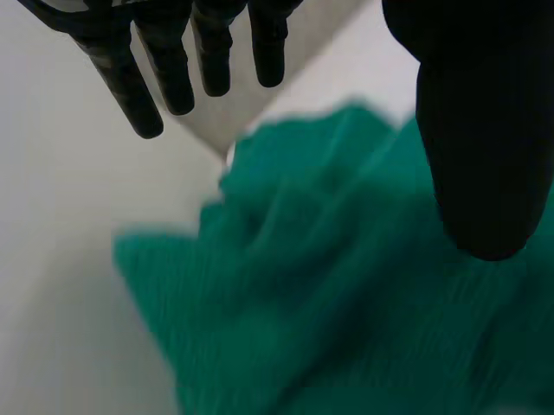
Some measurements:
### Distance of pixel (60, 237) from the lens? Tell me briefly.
Pixel (60, 237) lies at roughly 24.9cm from the camera.

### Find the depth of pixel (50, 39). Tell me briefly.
The distance from the camera to pixel (50, 39) is 41.1cm.

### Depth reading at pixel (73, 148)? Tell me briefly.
Pixel (73, 148) sits 30.9cm from the camera.

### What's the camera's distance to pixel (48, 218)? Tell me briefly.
Along the camera's viewing axis, pixel (48, 218) is 25.2cm out.

